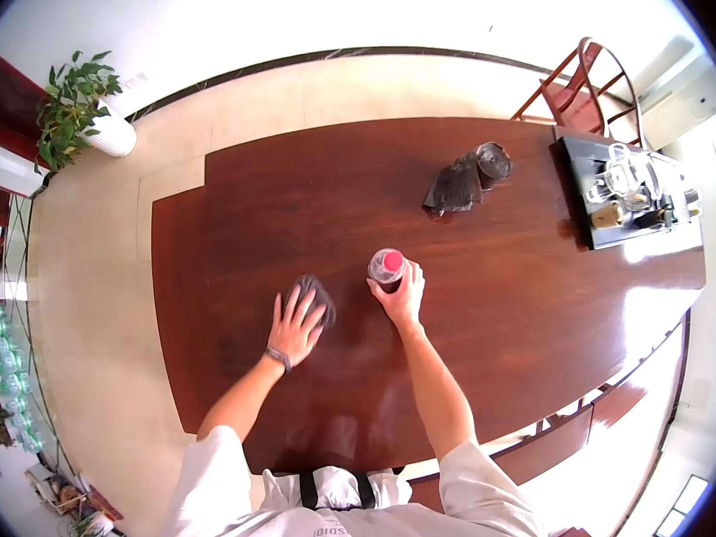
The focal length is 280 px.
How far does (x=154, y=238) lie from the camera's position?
83.9 cm

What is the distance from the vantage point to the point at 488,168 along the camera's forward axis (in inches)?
18.47

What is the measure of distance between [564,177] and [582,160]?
0.10 meters

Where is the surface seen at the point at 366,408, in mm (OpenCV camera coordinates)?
(32, 430, 770)

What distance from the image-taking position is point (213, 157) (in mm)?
611

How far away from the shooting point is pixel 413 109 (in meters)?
1.44

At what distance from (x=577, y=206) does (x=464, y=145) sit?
42.3 cm

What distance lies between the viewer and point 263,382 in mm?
458

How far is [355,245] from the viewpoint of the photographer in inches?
24.07

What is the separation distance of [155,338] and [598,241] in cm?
236.7

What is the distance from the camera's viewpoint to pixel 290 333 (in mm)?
550

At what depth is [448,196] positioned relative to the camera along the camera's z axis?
559 millimetres

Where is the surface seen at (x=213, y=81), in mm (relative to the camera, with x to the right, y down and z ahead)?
(-977, -1305, 1388)

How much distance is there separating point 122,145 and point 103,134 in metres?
0.19

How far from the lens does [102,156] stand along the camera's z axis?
130.6 cm

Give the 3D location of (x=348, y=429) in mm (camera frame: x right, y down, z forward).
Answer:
(-22, 461, 695)

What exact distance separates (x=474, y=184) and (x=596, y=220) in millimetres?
490
